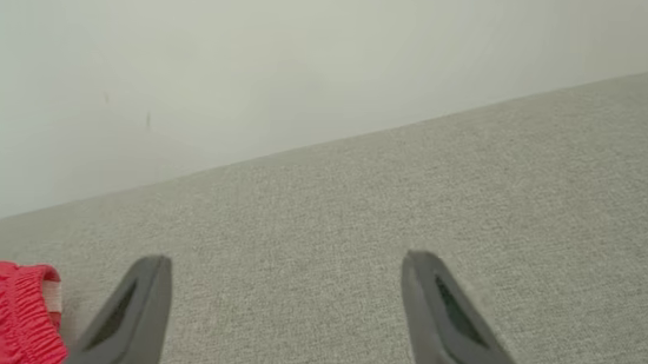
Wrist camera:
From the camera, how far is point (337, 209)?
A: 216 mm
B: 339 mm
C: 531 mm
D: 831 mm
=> B: 339 mm
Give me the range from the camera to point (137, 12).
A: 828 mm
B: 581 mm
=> B: 581 mm
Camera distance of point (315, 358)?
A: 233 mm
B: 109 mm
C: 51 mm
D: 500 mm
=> A: 233 mm
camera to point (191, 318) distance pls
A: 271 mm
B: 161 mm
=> A: 271 mm
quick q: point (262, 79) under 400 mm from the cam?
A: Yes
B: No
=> B: No
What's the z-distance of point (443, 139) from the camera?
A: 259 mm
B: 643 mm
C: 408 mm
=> C: 408 mm
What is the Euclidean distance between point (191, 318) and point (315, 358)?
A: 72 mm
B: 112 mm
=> A: 72 mm
